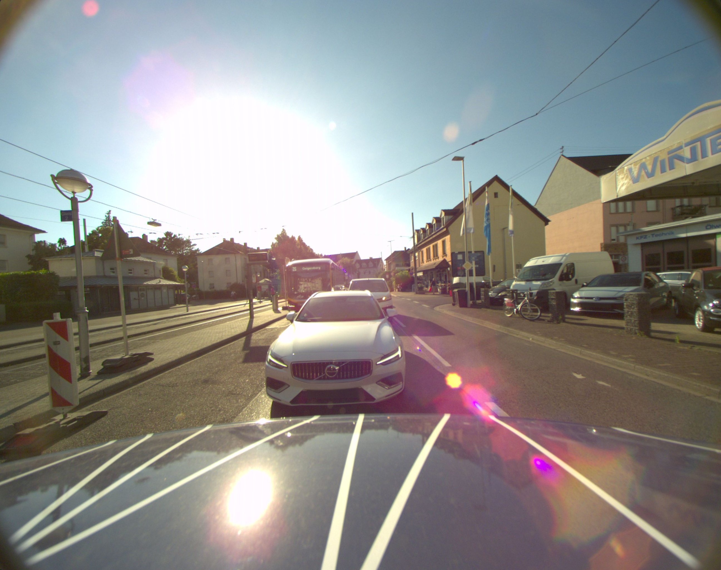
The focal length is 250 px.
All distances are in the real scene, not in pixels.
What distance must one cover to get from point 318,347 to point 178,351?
5.77 metres

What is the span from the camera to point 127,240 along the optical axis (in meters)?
58.5

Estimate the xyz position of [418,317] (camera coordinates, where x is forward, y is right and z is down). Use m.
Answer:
(12.53, 2.81, 1.44)

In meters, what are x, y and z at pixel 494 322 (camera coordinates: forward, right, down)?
(9.49, 4.99, 1.31)

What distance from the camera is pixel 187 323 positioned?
13.2 metres

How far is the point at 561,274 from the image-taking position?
10.4m

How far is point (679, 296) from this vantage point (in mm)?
7348

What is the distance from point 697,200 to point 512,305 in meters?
5.71

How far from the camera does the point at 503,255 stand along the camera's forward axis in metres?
29.0

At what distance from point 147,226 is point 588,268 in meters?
19.7

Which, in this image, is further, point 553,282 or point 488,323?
point 553,282

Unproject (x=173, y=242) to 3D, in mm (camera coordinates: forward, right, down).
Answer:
(79831, -59370, -14283)

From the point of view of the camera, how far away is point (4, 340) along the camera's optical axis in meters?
11.5

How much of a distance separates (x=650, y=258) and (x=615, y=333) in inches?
628

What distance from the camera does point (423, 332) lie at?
8.76 meters

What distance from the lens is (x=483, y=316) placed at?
11.2m

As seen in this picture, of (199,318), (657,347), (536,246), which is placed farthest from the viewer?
(536,246)

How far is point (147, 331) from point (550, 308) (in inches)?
630

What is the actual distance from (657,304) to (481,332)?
20.4 ft

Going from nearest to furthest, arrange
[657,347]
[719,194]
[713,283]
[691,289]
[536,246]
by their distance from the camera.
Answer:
[657,347] → [713,283] → [691,289] → [719,194] → [536,246]

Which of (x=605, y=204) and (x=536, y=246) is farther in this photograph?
(x=536, y=246)

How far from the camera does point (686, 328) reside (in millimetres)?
6879
